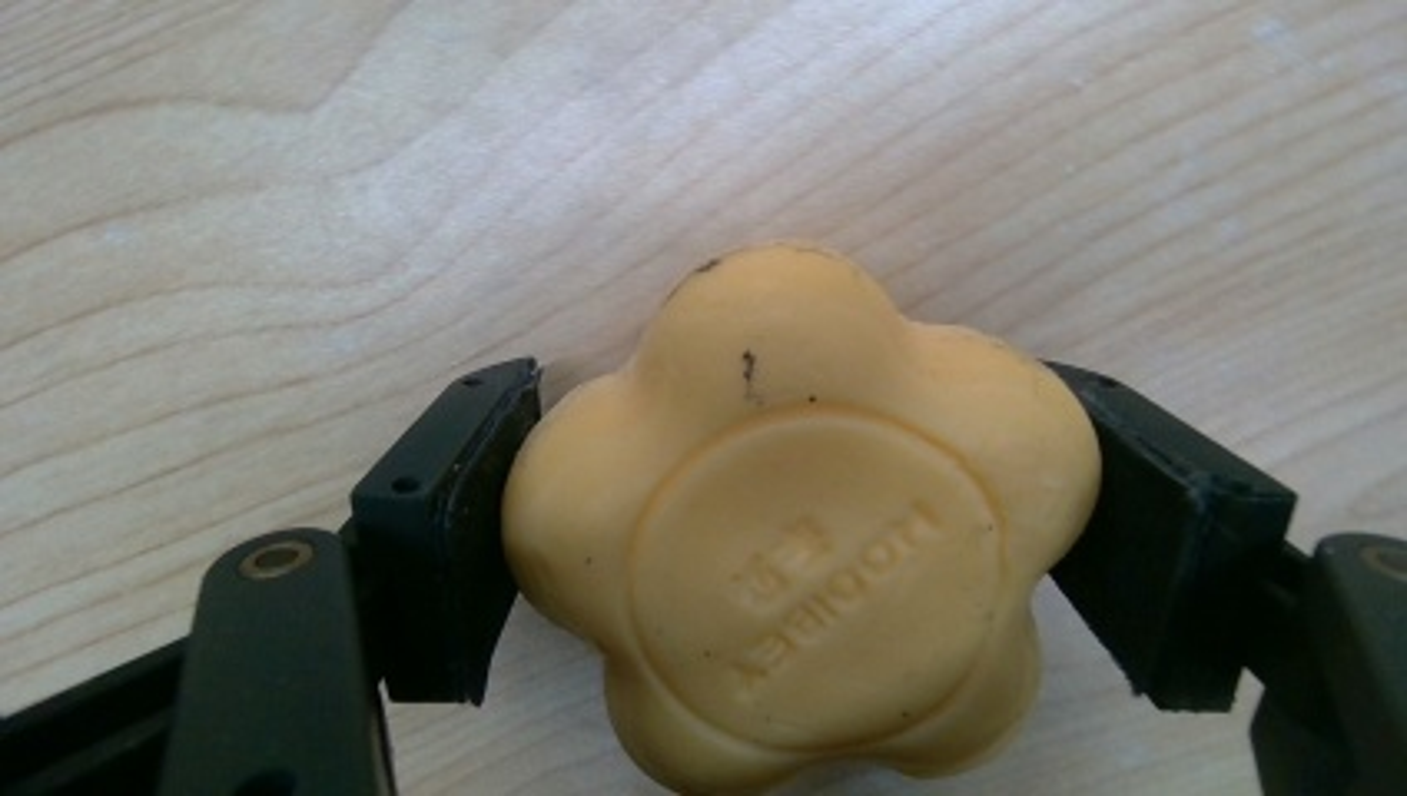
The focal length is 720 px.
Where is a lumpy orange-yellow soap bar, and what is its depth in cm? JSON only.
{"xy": [798, 502], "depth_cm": 6.3}
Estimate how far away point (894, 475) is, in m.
0.063
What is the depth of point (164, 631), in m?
0.116
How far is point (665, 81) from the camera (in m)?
0.101
